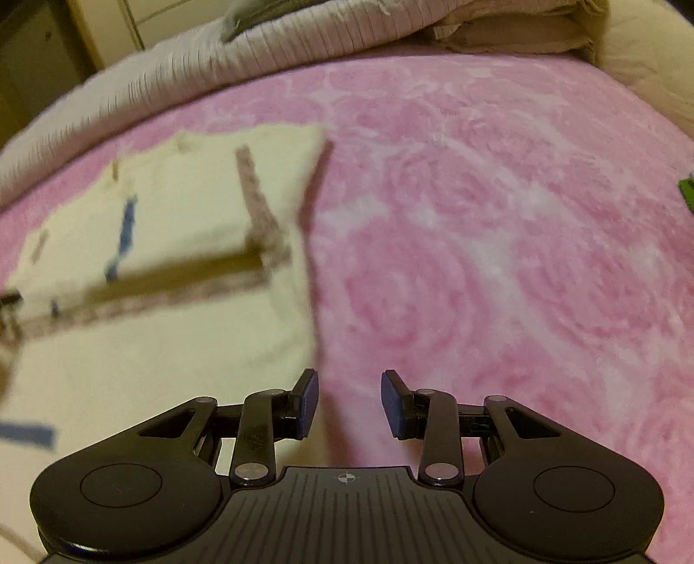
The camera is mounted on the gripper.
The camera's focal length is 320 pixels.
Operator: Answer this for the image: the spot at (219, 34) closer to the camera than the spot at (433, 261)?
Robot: no
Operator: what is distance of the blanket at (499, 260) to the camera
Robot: 203 millimetres
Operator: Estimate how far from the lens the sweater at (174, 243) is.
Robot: 226 millimetres
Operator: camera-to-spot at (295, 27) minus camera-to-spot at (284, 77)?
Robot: -70 millimetres
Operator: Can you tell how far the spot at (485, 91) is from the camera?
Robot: 334 millimetres
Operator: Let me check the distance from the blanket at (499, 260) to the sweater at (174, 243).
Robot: 240 millimetres
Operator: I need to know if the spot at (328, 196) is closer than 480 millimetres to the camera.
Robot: yes
